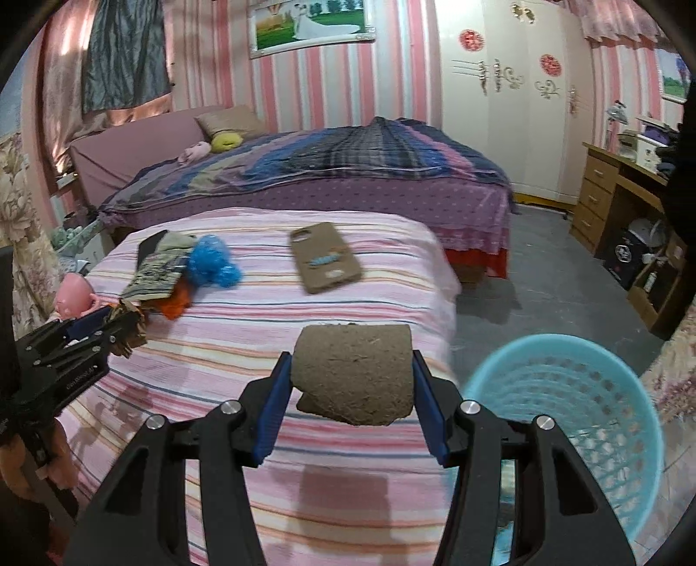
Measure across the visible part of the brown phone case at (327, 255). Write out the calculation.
Real span ≈ 7.3 cm
Edge pixels: (296, 265), (349, 248)
Span in pixels = √((349 − 296)² + (265 − 248)²) = 56 px
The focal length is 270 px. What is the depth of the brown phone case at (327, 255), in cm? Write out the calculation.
Depth = focal length × real span / span in pixels = 270 × 7.3 / 56 = 35.2 cm
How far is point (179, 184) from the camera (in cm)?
100.7
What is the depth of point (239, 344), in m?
0.251
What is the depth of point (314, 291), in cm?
30.4
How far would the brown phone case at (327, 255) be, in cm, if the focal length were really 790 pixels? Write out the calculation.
Depth = focal length × real span / span in pixels = 790 × 7.3 / 56 = 103.0 cm
